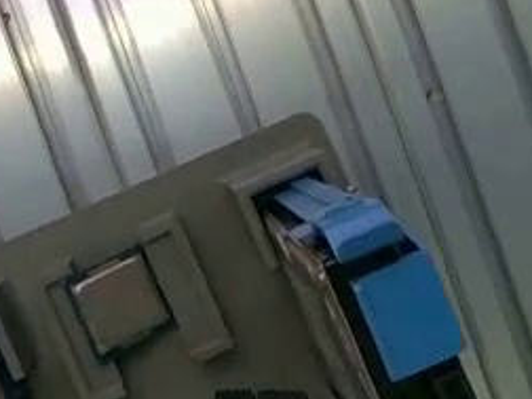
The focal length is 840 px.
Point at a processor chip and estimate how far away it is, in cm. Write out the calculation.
Pixel: (121, 302)
Edge pixels: (102, 267), (138, 343)
Apparent size = sqrt((138 - 102)^2 + (343 - 267)^2) = 84 px
Real size ≈ 3.4 cm
Distance = focal length * real size / apparent size = 840 * 3.4 / 84 = 34.0 cm
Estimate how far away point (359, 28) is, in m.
0.363
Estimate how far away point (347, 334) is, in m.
0.209
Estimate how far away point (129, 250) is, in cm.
34.4
